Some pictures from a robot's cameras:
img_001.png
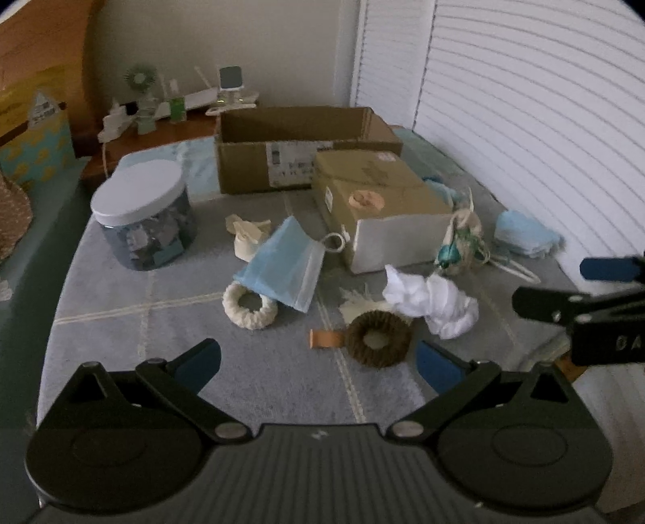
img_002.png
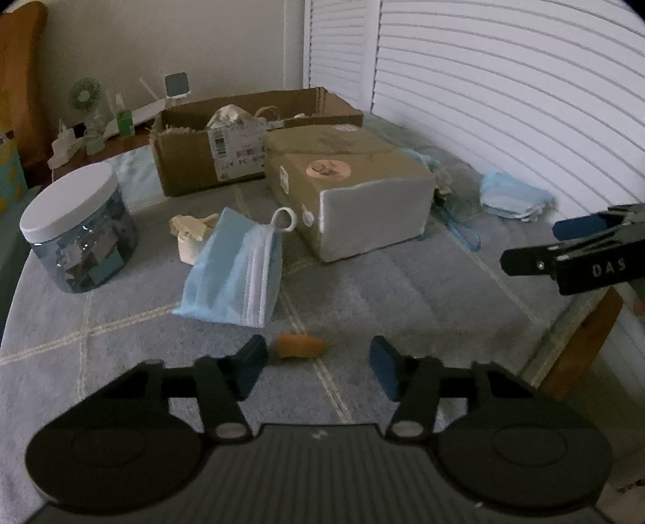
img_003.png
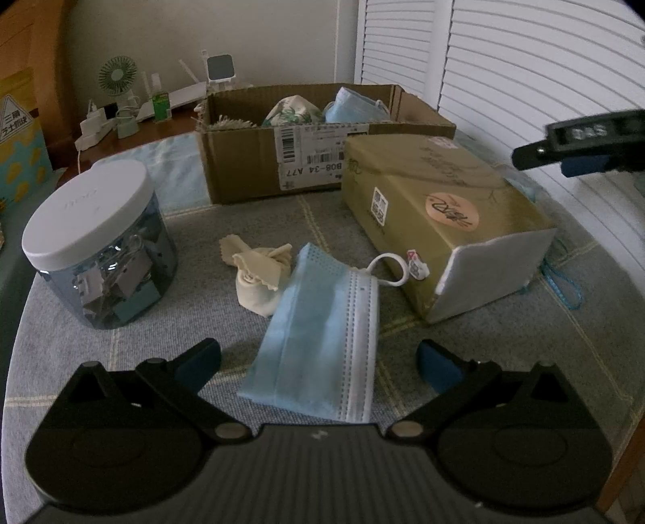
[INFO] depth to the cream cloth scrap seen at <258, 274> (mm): 140
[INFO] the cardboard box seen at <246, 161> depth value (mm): 215
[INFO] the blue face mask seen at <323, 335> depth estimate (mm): 131
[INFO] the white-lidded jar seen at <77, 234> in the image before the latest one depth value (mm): 164
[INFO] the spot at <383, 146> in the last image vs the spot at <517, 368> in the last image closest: spot at <517, 368> in the last image
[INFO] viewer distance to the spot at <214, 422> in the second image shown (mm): 62
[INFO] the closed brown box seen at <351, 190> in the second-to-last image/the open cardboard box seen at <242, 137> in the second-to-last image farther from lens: open cardboard box
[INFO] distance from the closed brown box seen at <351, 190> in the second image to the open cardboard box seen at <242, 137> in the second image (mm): 149
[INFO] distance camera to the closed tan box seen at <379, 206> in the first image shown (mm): 234
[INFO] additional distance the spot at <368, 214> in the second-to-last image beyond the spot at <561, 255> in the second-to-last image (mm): 78
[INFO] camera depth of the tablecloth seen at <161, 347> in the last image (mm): 151
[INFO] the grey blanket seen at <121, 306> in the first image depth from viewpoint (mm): 225
